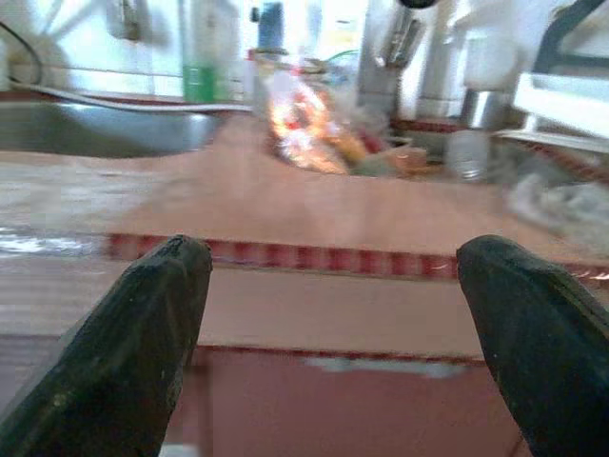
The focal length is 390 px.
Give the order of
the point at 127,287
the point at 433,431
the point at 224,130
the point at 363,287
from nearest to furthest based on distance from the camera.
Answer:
the point at 127,287 → the point at 363,287 → the point at 433,431 → the point at 224,130

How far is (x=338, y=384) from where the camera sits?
0.294 m

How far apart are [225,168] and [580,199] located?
309 millimetres

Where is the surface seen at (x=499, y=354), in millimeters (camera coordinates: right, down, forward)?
(42, 28, 82)

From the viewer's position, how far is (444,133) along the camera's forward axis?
68.1cm

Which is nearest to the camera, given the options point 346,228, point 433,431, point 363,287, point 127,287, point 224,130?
point 127,287

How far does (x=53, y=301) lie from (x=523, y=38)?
2.618 feet

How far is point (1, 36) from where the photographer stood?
684 millimetres

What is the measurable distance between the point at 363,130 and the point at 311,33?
0.240m

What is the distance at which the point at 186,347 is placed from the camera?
3.24 inches

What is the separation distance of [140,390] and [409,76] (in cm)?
69.2

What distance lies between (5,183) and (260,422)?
0.895 ft

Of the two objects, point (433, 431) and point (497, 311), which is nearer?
point (497, 311)

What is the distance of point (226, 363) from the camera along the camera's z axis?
0.273 metres

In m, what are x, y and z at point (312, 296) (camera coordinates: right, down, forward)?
(0.005, 0.044, 0.232)

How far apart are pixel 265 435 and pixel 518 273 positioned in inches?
12.63

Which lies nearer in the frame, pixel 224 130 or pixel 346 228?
pixel 346 228

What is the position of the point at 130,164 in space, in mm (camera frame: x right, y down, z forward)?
(-159, -55, 349)

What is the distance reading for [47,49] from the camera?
709mm

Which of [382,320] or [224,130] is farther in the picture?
[224,130]

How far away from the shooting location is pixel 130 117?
0.664 metres

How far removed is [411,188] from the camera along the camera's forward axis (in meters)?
0.356

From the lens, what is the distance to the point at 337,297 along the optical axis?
233 mm
